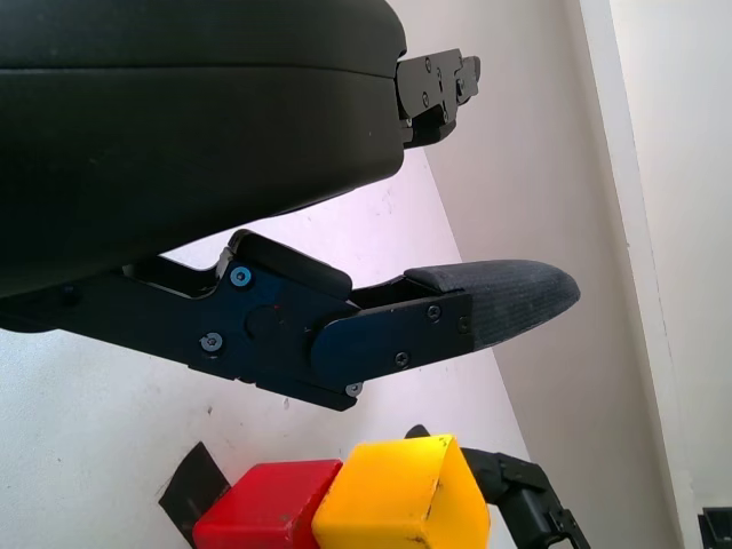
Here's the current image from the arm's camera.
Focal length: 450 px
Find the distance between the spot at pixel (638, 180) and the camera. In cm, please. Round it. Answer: around 40 centimeters
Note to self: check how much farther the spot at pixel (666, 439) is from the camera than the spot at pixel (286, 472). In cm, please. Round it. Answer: around 37 centimeters
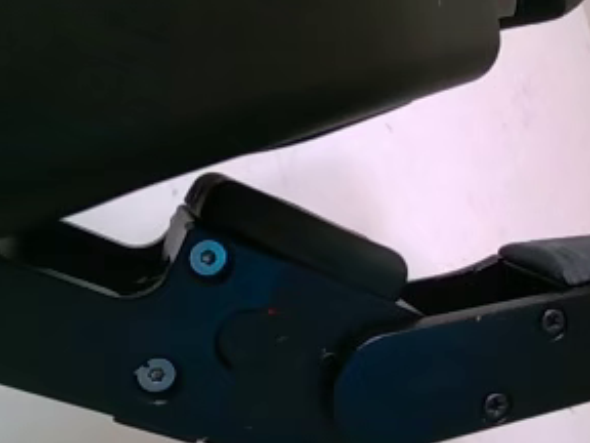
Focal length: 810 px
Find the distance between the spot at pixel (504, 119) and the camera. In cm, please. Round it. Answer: around 35 centimeters
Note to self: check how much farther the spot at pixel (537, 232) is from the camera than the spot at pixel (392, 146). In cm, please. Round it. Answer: around 9 centimeters
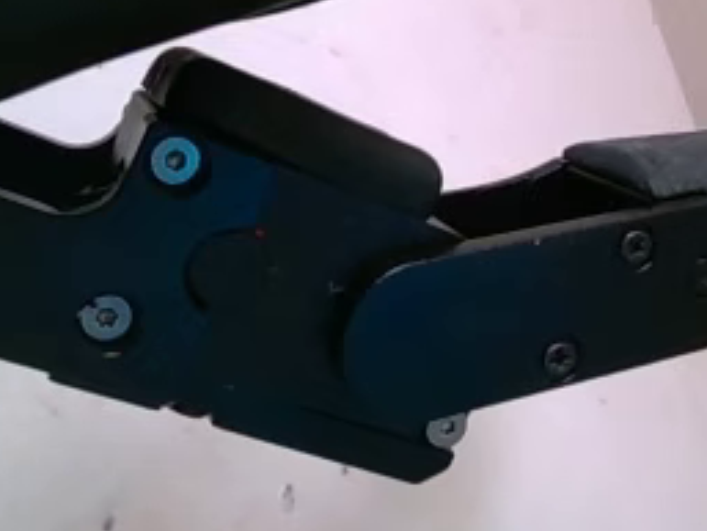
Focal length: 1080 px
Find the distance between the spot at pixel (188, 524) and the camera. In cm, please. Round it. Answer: around 22 centimeters
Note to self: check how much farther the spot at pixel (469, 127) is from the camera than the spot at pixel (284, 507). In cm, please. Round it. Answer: around 9 centimeters
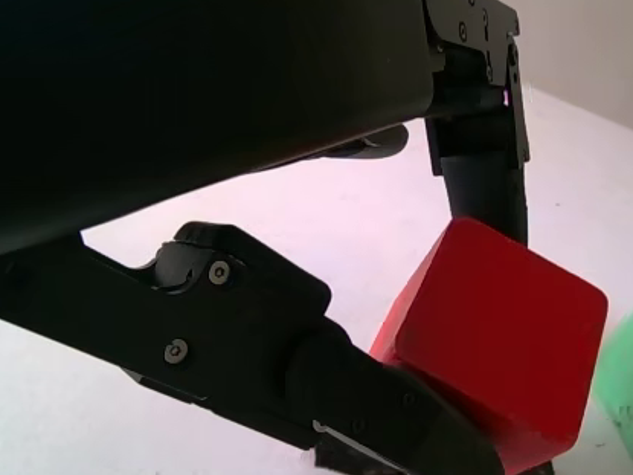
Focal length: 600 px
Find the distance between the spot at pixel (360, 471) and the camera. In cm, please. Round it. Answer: around 16 centimeters
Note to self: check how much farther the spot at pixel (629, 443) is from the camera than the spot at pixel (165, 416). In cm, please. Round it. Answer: around 3 centimeters
